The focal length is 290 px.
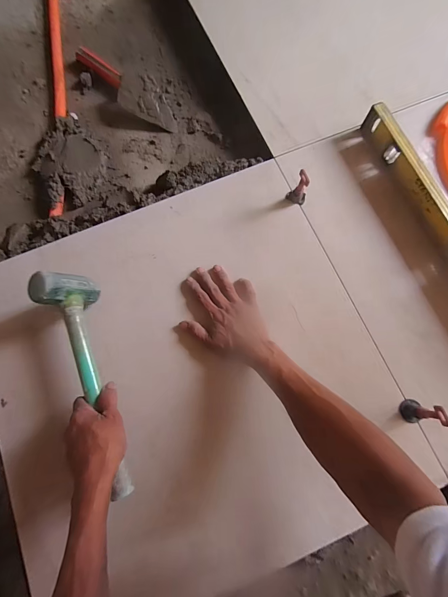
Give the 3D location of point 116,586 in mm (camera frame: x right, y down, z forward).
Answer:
(-140, 372, 372)

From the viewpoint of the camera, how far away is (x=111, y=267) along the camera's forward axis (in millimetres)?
487

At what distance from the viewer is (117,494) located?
0.362m

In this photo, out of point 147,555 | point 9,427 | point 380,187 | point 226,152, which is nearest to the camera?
point 147,555

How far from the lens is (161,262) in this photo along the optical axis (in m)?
0.508

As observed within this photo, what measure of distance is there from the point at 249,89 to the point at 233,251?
1.152ft

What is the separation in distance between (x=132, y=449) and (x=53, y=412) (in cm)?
14.8

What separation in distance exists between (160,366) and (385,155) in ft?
1.798

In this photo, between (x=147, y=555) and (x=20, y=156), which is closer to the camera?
(x=147, y=555)

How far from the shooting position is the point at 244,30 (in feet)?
2.039

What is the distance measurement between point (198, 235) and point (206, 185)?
0.313 feet

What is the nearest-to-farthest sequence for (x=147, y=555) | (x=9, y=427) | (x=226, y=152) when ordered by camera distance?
(x=147, y=555) < (x=9, y=427) < (x=226, y=152)

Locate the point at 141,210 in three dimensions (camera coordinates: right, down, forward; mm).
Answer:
(-151, -161, 526)

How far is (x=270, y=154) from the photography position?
21.94 inches

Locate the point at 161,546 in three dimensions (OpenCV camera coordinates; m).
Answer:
(-0.089, 0.349, 0.405)

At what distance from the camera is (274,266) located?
0.516 metres

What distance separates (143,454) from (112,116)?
67.6cm

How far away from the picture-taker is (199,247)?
20.75 inches

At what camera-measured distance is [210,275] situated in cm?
48.5

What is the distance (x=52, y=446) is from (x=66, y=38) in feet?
2.973

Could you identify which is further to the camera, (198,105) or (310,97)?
(198,105)

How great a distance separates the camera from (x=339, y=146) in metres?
0.554

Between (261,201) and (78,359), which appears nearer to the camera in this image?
(78,359)
